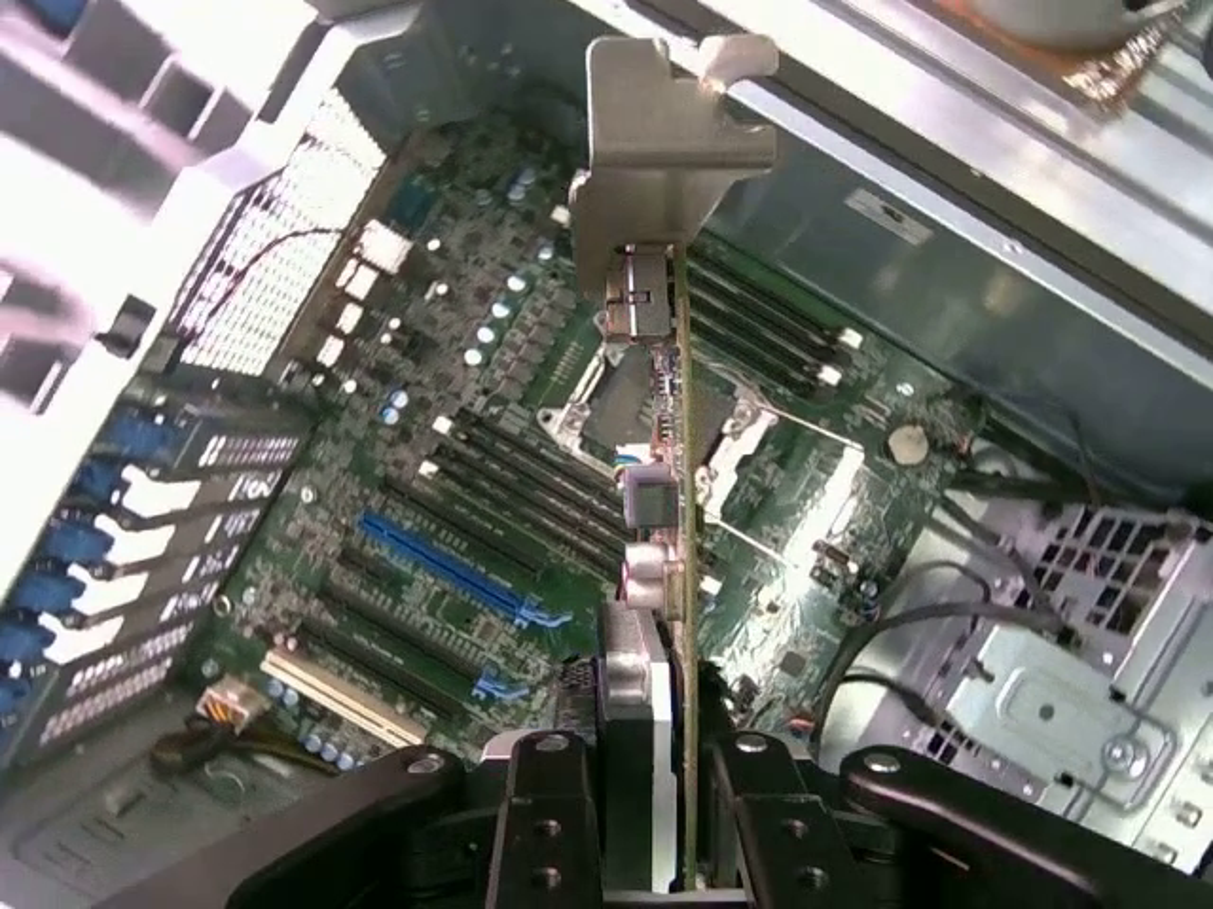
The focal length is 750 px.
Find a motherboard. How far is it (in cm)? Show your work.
Pixel: (431, 563)
Edges: (297, 373), (825, 663)
Size in pixels = √((825 - 297)² + (663 - 373)²) = 602 px
Physical size ≈ 29.4 cm
Depth = focal length · physical size / size in pixels = 750 · 29.4 / 602 = 36.6 cm
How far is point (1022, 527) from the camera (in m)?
0.388
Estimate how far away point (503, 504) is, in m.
0.367
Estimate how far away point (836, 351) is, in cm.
35.3
